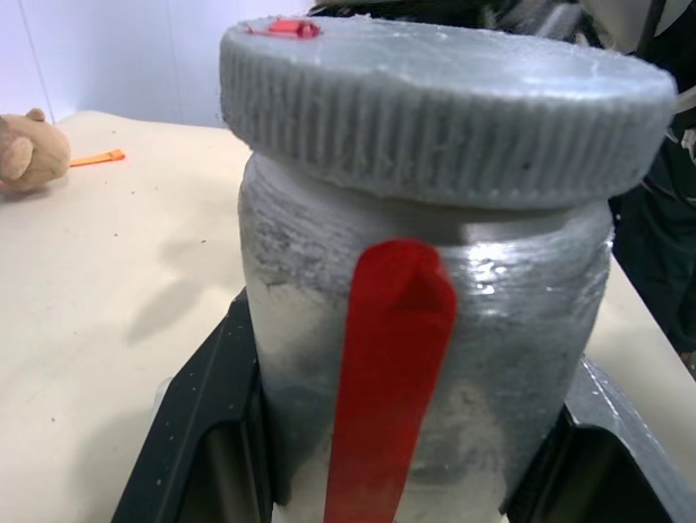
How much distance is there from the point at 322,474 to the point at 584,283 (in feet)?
0.140

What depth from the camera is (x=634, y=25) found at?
21.6cm

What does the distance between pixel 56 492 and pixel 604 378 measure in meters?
0.279

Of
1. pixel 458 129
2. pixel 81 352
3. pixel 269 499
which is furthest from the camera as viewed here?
pixel 81 352

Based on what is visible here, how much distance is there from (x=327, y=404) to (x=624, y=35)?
0.823ft

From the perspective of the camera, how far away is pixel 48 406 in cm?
28.2

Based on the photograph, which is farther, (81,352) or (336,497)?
(81,352)

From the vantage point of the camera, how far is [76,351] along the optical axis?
12.67 inches

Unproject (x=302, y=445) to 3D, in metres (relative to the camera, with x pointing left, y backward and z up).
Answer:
(0.006, -0.061, -0.025)

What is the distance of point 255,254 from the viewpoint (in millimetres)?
58

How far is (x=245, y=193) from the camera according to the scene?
2.37 inches

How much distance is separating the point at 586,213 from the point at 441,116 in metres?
0.023

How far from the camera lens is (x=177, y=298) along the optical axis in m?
0.378

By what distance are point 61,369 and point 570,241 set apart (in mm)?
347

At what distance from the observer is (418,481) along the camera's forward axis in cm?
6.0

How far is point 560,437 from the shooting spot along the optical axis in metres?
0.061

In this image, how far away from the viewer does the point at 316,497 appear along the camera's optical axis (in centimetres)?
6.3

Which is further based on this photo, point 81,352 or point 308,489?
point 81,352

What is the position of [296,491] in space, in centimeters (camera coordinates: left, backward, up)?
(0.8, -6.6, -3.4)

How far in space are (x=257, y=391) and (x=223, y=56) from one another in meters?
0.046

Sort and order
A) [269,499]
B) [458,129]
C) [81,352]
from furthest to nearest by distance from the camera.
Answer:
[81,352] > [269,499] > [458,129]

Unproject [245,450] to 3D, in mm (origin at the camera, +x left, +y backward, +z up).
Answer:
(14, -61, -26)

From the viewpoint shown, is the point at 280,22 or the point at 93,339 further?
the point at 93,339
